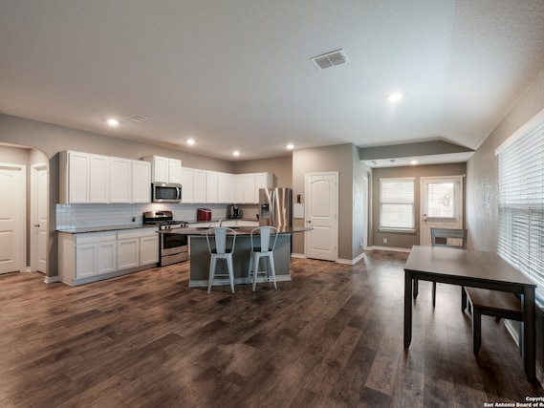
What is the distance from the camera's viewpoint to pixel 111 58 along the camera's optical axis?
238cm

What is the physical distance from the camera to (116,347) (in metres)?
2.43

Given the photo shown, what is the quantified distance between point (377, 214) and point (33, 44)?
25.0ft

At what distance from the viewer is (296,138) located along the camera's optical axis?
538 cm

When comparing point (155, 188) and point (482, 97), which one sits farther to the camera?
point (155, 188)

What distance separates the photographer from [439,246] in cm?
381

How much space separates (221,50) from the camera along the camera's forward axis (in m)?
2.28

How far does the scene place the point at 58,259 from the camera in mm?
4414

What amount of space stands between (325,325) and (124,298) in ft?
8.86

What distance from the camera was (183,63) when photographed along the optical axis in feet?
8.19

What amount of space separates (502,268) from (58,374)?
380 centimetres

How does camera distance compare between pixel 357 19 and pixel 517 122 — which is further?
pixel 517 122

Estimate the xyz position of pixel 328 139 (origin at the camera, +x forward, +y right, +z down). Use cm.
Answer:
(557, 113, -129)

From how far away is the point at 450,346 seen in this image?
2.58 meters

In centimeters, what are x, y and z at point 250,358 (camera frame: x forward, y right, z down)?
(229, -19, 131)

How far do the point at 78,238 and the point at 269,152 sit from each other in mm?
4373

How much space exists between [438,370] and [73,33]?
3.86 meters

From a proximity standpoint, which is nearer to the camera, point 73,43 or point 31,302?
point 73,43

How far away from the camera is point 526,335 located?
208 centimetres

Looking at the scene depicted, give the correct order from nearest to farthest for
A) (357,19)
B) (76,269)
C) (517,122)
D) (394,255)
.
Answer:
(357,19) → (517,122) → (76,269) → (394,255)

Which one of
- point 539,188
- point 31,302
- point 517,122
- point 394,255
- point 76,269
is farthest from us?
point 394,255

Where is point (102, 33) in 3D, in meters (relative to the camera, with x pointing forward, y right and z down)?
(2.03, -1.30, -1.30)

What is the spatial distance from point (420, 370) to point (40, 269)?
6.22m
